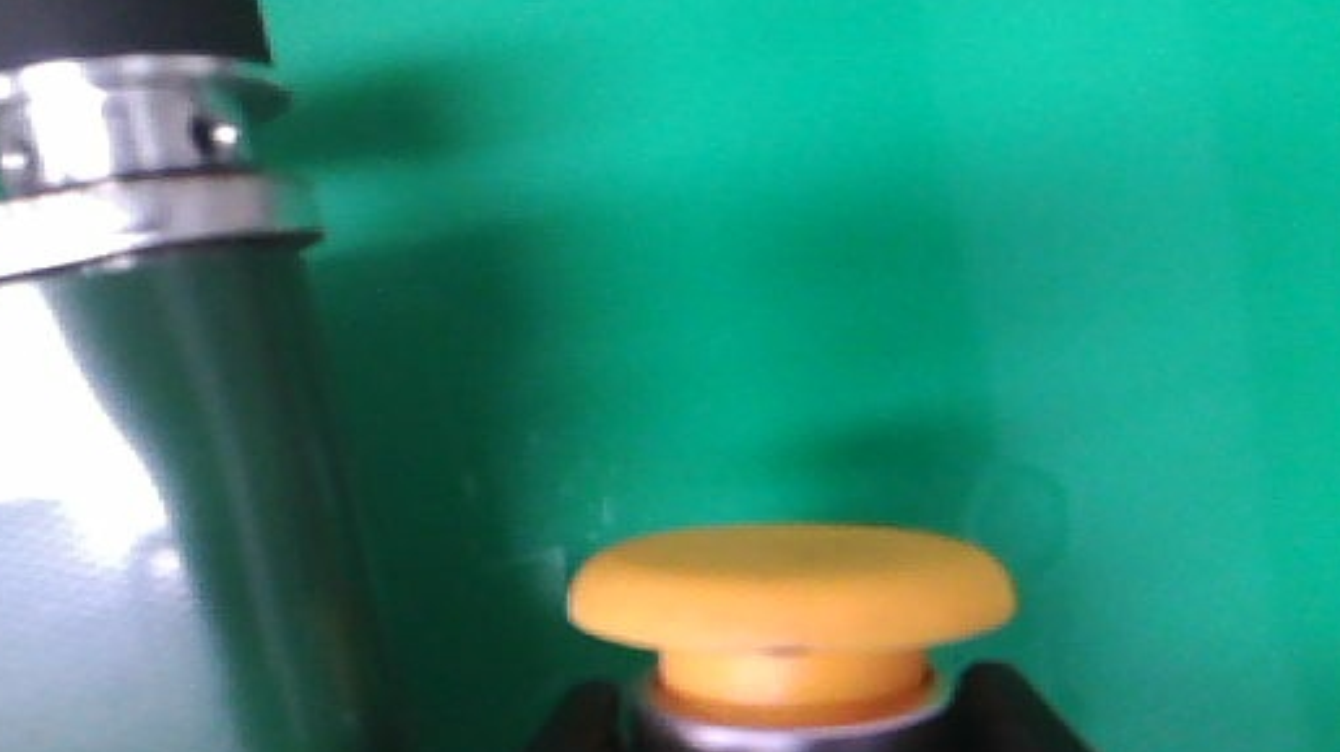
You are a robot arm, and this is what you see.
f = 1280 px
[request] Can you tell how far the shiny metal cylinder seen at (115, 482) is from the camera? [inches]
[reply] 3.9 in
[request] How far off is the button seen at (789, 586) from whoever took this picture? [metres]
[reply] 0.101 m
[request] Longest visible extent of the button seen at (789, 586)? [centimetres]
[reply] 3.7 cm
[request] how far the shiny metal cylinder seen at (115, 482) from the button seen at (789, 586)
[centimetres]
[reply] 5.3 cm
